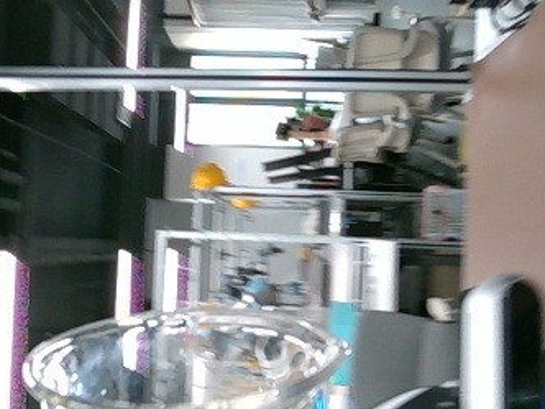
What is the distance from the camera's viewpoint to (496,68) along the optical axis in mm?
1169

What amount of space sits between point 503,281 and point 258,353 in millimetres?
156

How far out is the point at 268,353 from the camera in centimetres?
13.1

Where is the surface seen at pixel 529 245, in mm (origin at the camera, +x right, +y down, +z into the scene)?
(397, 64, 985)

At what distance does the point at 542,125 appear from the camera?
954 mm

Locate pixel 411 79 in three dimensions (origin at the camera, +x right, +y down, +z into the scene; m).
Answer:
(0.286, -0.258, 1.326)

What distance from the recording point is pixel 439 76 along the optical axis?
1328 millimetres

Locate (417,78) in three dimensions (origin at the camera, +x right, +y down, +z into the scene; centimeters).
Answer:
(30.0, -26.1, 132.6)

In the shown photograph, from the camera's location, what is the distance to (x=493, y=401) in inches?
9.90

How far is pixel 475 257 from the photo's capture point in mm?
1248

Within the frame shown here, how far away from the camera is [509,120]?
109.0 centimetres

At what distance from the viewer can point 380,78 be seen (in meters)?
1.32

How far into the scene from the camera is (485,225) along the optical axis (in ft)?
3.93
